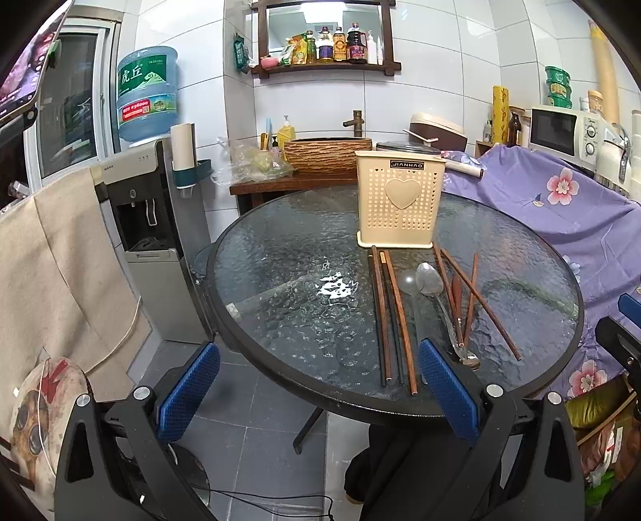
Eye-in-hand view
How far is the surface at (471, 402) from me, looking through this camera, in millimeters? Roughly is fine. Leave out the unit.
61
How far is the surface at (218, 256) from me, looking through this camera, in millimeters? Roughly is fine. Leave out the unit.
416
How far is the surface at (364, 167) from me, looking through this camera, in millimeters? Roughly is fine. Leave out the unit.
340
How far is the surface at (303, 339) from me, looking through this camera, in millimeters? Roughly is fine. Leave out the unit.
253
